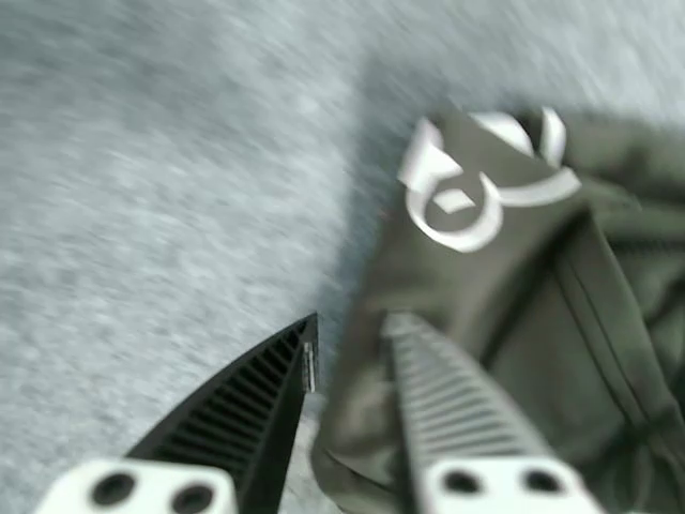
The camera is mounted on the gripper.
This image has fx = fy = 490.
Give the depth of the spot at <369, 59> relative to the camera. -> The depth is 179 mm.
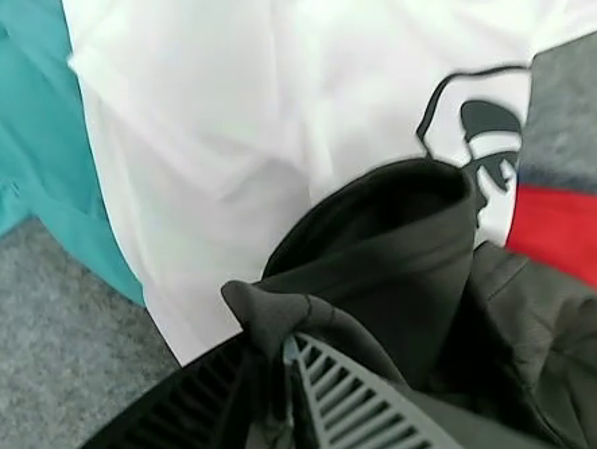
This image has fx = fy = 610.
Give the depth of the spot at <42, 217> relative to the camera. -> The depth is 294 mm.
